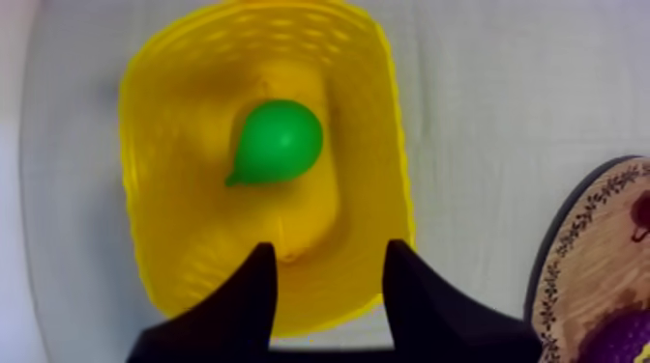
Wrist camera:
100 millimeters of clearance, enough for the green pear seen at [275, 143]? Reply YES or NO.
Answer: YES
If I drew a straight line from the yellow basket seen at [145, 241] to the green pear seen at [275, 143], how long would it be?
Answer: 121 millimeters
